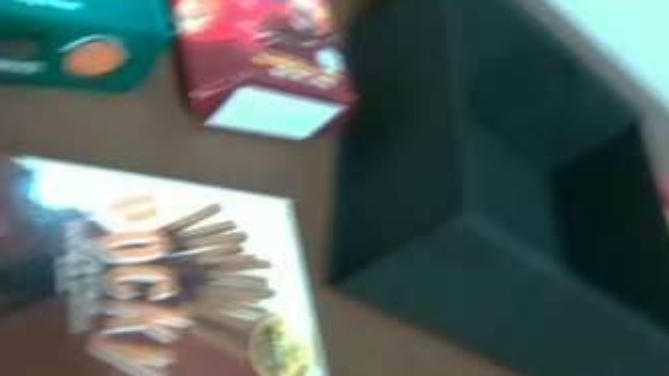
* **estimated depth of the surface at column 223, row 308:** 0.222 meters
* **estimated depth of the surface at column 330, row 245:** 0.300 meters
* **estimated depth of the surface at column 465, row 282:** 0.273 meters
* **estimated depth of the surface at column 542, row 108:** 0.436 meters
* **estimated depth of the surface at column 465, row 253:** 0.255 meters
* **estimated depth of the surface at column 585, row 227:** 0.432 meters
